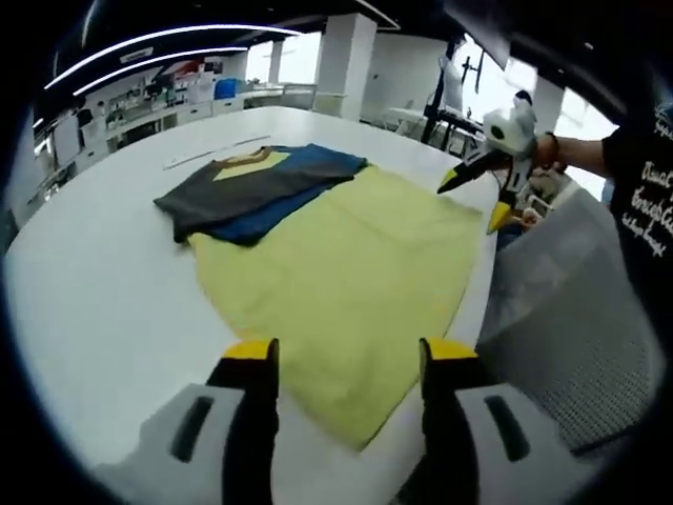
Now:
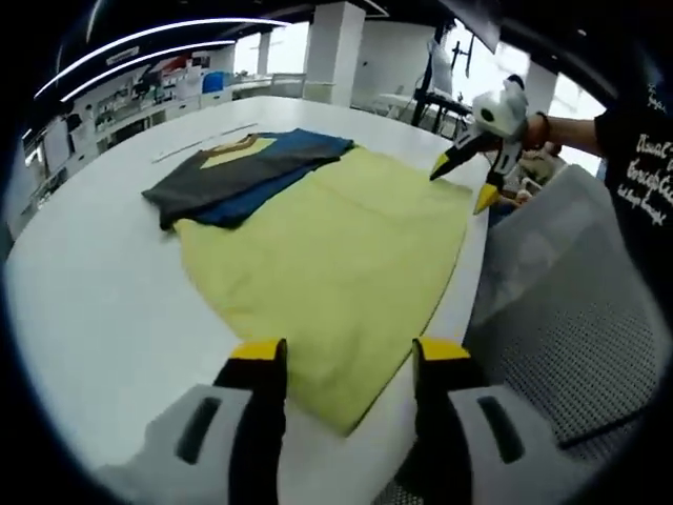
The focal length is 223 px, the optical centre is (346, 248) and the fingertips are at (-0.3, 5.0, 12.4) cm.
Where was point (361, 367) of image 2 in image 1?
[376, 388]
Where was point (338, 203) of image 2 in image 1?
[353, 225]
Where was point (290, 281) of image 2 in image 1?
[307, 302]
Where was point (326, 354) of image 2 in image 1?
[341, 374]
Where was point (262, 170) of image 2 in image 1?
[276, 187]
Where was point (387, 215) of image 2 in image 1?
[400, 238]
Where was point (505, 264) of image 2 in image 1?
[511, 283]
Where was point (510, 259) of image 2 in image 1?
[516, 279]
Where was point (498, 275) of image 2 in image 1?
[504, 292]
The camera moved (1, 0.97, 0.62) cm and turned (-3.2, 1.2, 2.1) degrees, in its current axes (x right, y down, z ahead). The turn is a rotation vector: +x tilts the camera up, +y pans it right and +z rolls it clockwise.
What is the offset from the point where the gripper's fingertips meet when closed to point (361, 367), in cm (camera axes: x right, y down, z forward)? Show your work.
In image 1: (376, 388)
Lens distortion: too large to triangulate
Depth ≈ 13.2 cm
Right of the camera ≈ 1.0 cm
Down from the camera ≈ 7.8 cm
From the fingertips = (right, down, depth) - fingertips = (1.0, 7.8, 13.2) - (-0.3, 5.0, 12.4) = (1.3, 2.8, 0.8) cm
Between the fingers? no
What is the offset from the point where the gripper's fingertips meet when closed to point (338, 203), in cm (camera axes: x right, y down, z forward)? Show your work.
In image 1: (353, 225)
Lens distortion: small
With the camera's turn undone = (353, 225) rotated by (3.2, -1.2, -2.1) degrees = (347, 212)
Shift in x = 347 - 338 = 9 px, too small to triangulate
Depth ≈ 26.1 cm
Right of the camera = (x - centre x) × depth / focal length = (338 - 346) × 26.1 / 223 = -0.9 cm
Down from the camera = (y - centre y) × depth / focal length = (203 - 248) × 26.1 / 223 = -5.3 cm
From the fingertips = (right, down, depth) - fingertips = (-0.9, -5.3, 26.1) - (-0.3, 5.0, 12.4) = (-0.6, -10.3, 13.7) cm
Between the fingers? no
